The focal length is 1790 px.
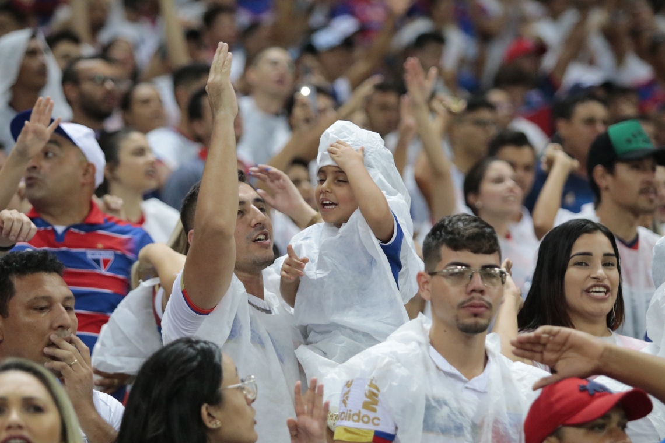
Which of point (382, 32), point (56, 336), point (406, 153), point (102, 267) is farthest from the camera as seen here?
point (382, 32)

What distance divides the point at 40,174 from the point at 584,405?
4.67 meters

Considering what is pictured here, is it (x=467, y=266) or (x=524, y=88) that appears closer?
(x=467, y=266)

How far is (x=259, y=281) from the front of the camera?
7.99 metres

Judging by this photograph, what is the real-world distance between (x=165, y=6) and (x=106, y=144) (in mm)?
5390

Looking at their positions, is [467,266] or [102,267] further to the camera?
[102,267]

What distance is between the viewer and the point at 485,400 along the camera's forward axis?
6266mm

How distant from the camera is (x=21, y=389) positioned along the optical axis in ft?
17.3

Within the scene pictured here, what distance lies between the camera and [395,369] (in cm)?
620

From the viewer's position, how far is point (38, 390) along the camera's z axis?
5.32 meters

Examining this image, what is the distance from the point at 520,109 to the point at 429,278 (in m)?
13.1

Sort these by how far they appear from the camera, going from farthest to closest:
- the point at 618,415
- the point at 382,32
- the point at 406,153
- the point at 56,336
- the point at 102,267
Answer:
the point at 382,32 > the point at 406,153 > the point at 102,267 > the point at 56,336 > the point at 618,415

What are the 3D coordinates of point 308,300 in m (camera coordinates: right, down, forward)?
(-0.10, 0.33, 7.54)

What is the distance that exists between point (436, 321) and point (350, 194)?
1.18 meters

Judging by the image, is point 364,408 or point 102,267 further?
point 102,267

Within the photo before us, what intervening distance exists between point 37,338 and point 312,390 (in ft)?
5.12

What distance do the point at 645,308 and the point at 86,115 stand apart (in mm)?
5424

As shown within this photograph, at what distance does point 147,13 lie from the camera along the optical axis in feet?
66.4

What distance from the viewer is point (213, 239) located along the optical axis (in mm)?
6699

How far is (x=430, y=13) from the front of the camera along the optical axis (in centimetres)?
2172

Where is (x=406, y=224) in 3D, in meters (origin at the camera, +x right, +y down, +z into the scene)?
(0.33, 0.01, 7.82)

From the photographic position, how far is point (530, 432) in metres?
5.96

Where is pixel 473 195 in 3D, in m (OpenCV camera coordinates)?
(0.91, -0.17, 11.61)
